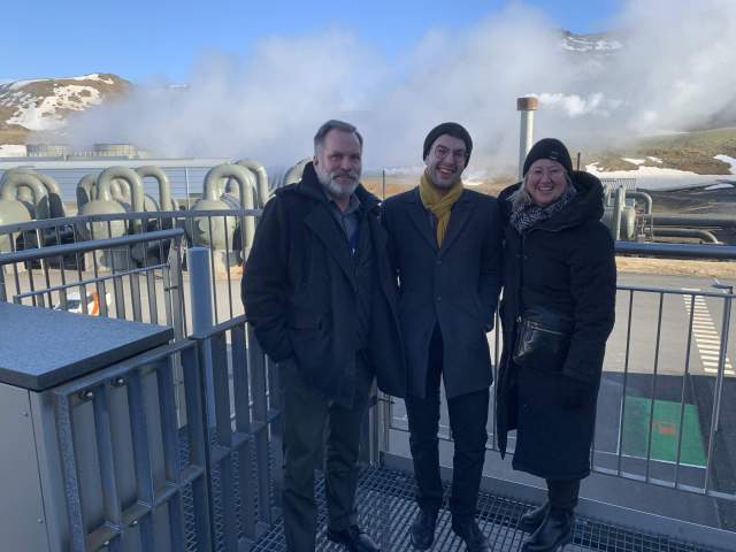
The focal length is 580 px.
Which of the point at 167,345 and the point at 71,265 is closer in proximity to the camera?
the point at 167,345

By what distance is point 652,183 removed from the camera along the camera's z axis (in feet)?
163

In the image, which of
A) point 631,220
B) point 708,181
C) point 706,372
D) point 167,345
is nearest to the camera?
point 167,345

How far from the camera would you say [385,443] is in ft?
11.3

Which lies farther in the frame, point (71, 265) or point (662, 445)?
point (71, 265)

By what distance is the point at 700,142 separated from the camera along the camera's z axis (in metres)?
74.7

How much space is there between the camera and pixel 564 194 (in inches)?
89.4

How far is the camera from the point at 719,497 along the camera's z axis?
2.73 m

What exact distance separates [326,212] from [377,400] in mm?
1465

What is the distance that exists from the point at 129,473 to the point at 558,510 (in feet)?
6.12

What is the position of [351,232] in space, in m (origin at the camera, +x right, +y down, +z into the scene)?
(-0.07, -0.17, 2.31)

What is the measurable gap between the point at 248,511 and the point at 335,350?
0.90 meters

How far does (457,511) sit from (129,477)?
1.53 metres

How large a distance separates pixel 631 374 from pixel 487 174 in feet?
180

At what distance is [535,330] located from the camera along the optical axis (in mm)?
2324

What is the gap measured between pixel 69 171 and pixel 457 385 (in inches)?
947

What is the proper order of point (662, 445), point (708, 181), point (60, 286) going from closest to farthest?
point (60, 286), point (662, 445), point (708, 181)

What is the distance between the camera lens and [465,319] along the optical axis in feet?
7.95

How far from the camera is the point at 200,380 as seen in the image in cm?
195

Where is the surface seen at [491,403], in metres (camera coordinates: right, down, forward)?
(1.17, 1.20, 5.49)

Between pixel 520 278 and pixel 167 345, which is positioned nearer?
pixel 167 345

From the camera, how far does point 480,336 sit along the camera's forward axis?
245 cm

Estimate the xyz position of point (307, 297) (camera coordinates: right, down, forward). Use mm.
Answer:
(-225, 79, 2170)
